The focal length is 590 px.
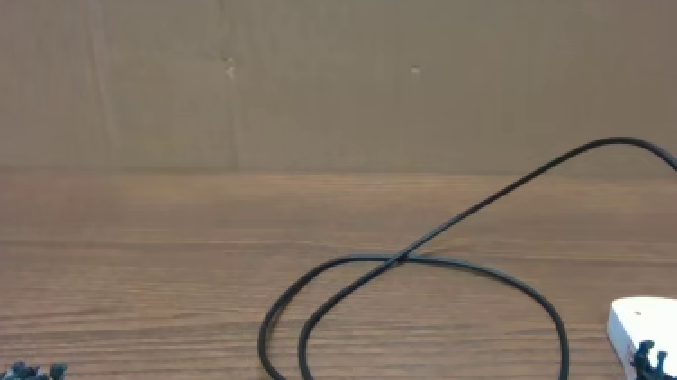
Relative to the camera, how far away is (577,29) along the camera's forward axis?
0.56 metres

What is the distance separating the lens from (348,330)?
0.40m

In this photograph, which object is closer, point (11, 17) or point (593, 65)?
point (593, 65)

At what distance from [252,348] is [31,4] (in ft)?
1.50

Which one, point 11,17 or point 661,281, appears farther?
point 11,17

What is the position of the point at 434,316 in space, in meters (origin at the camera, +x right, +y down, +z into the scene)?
(0.069, 0.089, 0.414)

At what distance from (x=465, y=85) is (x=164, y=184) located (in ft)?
1.10

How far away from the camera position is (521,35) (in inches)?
22.52

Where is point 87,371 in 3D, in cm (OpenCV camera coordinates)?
(-16.0, 11.6, 37.4)

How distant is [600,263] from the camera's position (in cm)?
46.7

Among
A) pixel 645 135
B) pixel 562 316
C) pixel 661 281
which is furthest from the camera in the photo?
pixel 645 135

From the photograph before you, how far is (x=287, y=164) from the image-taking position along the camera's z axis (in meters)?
0.66

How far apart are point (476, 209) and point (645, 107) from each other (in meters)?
0.21

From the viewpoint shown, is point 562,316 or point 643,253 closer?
point 562,316

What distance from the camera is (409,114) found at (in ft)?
2.02

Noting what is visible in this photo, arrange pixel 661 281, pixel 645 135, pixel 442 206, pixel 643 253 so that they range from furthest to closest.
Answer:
pixel 645 135
pixel 442 206
pixel 643 253
pixel 661 281

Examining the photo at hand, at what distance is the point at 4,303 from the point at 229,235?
0.18 m

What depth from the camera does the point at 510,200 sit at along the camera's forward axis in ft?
1.88

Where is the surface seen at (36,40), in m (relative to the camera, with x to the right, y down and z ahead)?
(-0.322, -0.160, 0.625)

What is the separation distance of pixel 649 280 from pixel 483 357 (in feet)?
0.55

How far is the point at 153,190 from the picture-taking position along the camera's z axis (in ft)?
2.03

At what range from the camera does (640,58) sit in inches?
22.40

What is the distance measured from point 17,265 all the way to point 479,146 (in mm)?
454
